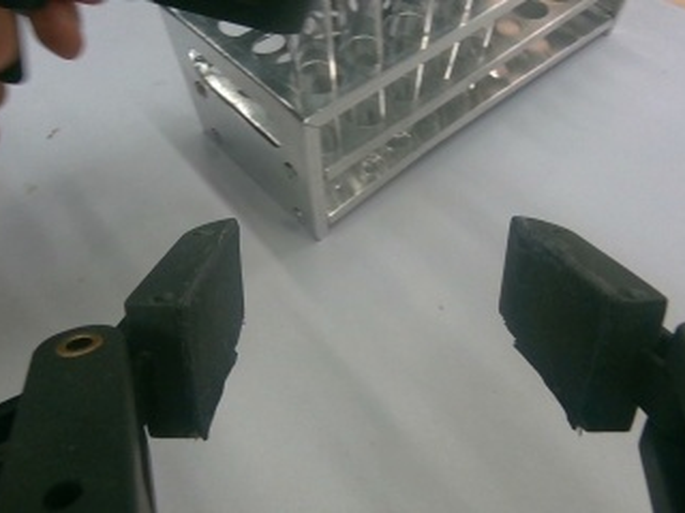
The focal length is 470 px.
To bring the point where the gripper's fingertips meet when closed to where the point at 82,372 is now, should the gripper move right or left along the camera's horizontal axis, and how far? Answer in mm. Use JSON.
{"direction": "left", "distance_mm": 44}

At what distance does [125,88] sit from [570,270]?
283mm

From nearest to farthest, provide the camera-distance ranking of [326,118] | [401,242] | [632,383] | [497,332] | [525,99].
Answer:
[632,383] < [326,118] < [497,332] < [401,242] < [525,99]

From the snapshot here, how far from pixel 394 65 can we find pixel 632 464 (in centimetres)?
16.6

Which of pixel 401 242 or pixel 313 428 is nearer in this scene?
pixel 313 428

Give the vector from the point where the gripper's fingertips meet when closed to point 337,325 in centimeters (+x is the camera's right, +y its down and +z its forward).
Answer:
(-1.0, 2.3, 8.2)

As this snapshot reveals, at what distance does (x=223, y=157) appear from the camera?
0.247 meters

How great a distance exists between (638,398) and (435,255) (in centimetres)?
13.8

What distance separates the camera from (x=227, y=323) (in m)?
0.092

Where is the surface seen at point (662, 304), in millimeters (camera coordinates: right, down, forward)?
(49, 7, 72)

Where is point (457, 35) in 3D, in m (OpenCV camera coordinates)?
(0.046, -0.088, 0.185)

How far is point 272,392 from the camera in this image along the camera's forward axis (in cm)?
18.0

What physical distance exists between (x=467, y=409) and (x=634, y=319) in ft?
0.371

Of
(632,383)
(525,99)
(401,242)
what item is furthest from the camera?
(525,99)

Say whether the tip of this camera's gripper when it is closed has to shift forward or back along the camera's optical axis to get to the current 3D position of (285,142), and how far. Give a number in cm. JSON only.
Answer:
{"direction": "forward", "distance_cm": 6.4}

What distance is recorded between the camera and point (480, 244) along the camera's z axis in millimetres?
214

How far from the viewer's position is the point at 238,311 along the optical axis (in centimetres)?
10.1

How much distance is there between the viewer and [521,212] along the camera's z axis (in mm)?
223

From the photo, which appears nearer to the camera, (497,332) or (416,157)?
(497,332)

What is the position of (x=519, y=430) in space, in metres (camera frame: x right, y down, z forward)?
(0.065, 0.064, 0.171)

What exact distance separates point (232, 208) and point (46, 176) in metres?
0.105

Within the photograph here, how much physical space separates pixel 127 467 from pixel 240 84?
158 mm

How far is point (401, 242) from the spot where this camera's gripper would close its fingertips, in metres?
0.106

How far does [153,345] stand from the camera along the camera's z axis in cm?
7.2

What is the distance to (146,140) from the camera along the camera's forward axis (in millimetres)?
256

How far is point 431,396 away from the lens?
17.8cm
